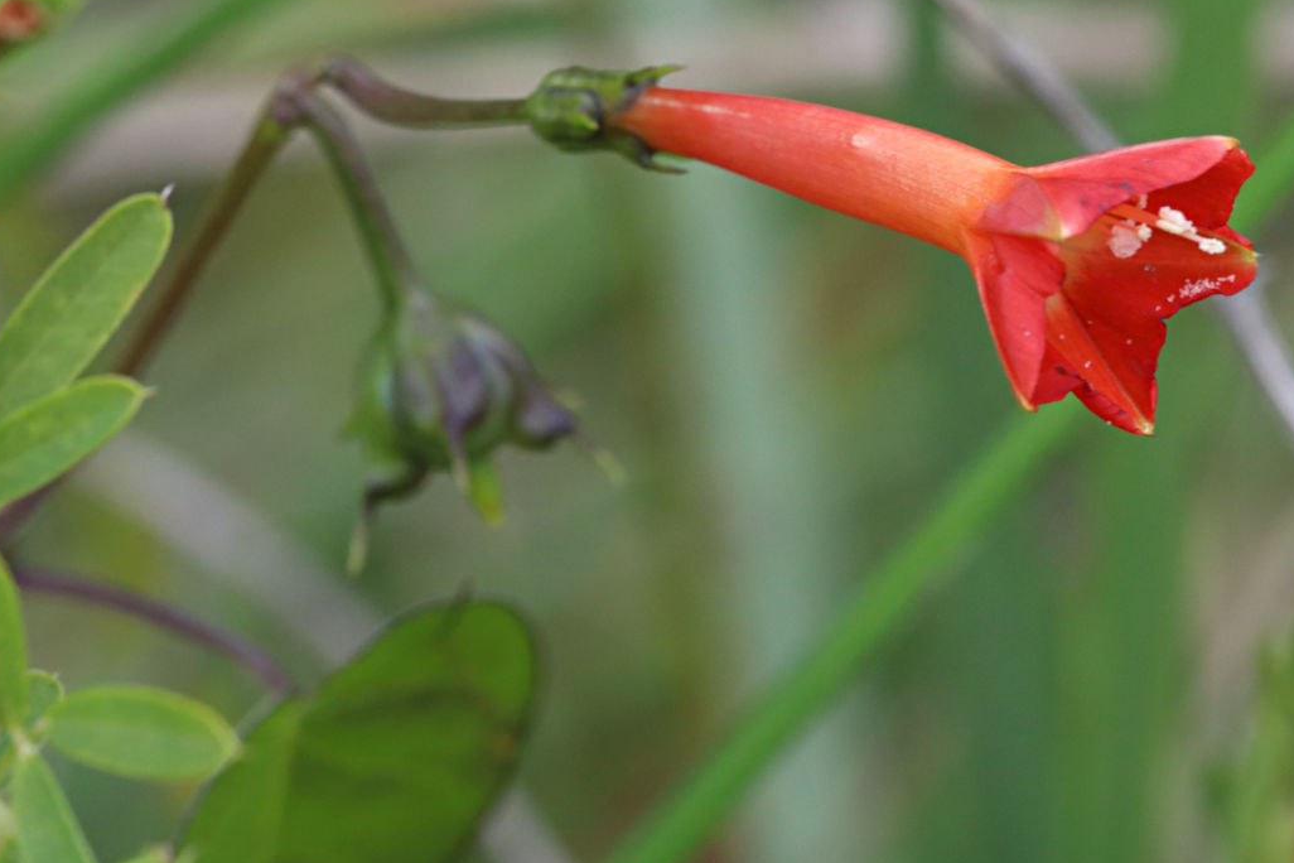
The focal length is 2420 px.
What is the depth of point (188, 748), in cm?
10.0
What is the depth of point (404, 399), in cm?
12.2
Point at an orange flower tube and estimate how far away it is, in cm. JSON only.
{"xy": [1007, 225], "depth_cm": 10.6}
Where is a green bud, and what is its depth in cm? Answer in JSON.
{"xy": [447, 401], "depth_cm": 12.1}
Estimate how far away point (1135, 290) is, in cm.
10.6
